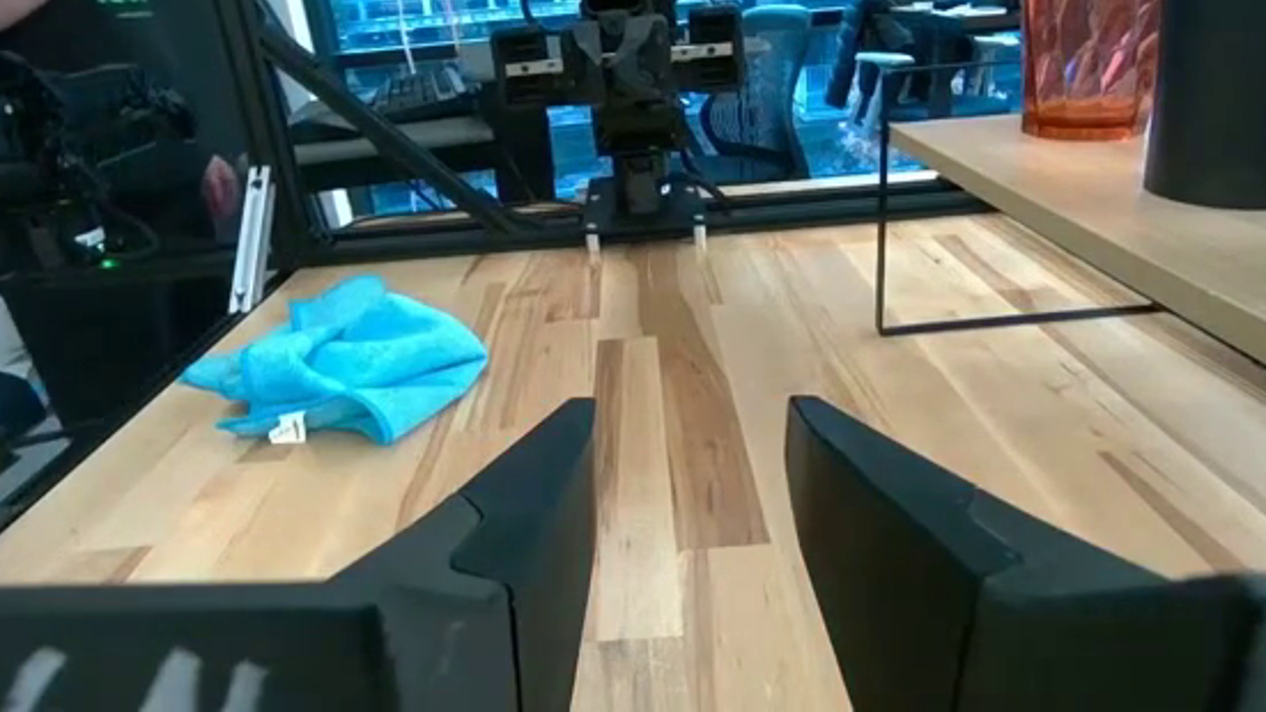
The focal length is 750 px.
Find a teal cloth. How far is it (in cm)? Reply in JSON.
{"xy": [373, 359], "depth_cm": 48.7}
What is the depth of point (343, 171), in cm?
92.7
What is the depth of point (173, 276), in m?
0.785
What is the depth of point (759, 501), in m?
0.378
